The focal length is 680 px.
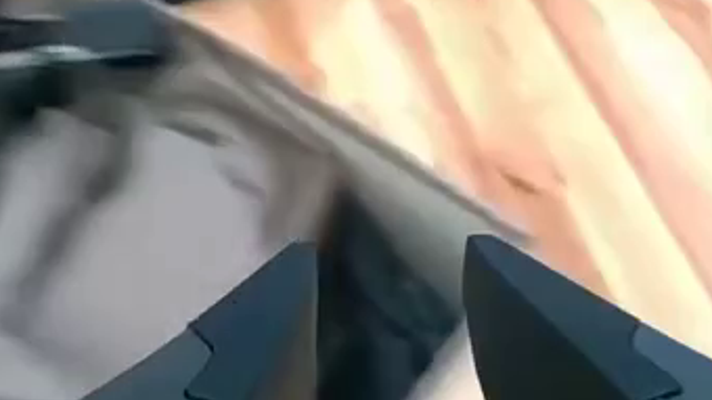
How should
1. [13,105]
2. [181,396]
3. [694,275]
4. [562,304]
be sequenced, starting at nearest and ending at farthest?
[181,396] < [562,304] < [13,105] < [694,275]

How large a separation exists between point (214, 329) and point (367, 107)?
0.466 m

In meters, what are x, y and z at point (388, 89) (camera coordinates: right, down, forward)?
(0.025, -0.089, 0.536)

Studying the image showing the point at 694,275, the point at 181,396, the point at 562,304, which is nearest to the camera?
the point at 181,396

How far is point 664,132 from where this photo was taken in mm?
477

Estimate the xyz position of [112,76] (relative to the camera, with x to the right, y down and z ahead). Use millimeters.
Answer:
(-99, -50, 269)

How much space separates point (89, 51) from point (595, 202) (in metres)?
0.339

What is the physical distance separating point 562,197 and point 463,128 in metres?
0.089

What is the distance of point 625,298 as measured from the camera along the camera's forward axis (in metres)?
0.423

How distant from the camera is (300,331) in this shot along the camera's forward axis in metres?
0.076

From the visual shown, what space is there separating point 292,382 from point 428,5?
0.543 meters

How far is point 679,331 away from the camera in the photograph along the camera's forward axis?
40.8 cm

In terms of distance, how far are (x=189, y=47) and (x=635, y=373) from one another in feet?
0.814

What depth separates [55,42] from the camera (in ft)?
0.830

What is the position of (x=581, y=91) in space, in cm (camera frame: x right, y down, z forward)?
(16.8, -8.2, 50.6)

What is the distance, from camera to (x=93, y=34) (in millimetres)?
253

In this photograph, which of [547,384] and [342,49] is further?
[342,49]

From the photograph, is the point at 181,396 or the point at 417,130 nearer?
the point at 181,396

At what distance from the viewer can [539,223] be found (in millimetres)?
457

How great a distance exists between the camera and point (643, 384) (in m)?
0.064

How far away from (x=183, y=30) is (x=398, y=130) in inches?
10.22

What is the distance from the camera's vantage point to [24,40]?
254 mm

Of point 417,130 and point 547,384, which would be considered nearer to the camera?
point 547,384
